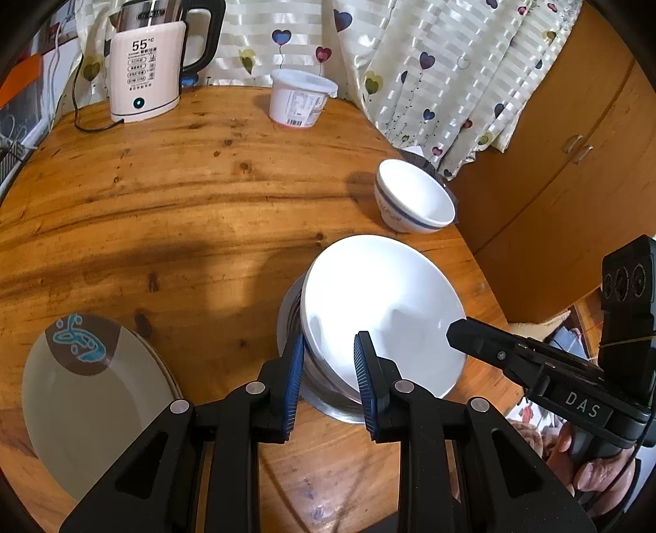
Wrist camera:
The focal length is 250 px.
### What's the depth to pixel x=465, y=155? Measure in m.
0.784 m.

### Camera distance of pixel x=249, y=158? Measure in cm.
30.2 cm.

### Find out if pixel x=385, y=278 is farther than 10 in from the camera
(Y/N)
N.

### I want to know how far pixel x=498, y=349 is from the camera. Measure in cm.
11.1 cm.

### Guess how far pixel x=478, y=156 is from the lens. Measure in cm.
81.0 cm.

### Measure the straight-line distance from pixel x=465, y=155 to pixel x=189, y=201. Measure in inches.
37.7 in.

